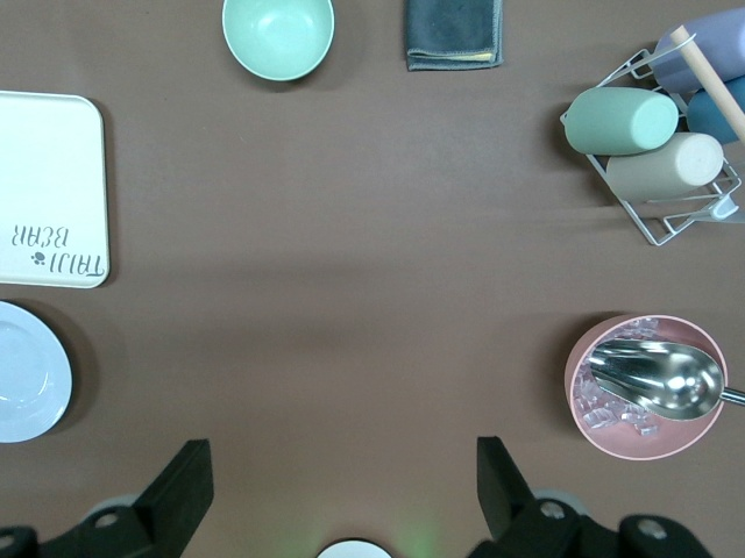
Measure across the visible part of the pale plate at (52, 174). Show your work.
Physical size: about 26.6 cm
Edge pixels: (54, 94), (54, 285)
Size in the image = 285 - 94 = 191 px
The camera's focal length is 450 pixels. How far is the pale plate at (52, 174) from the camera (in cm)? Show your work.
Depth = focal length * physical size / size in the image = 450 * 26.6 / 191 = 62.7 cm
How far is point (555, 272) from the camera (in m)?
0.63
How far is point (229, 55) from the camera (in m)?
0.59
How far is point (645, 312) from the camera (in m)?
0.64
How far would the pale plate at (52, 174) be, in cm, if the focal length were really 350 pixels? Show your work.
Depth = focal length * physical size / size in the image = 350 * 26.6 / 191 = 48.7 cm
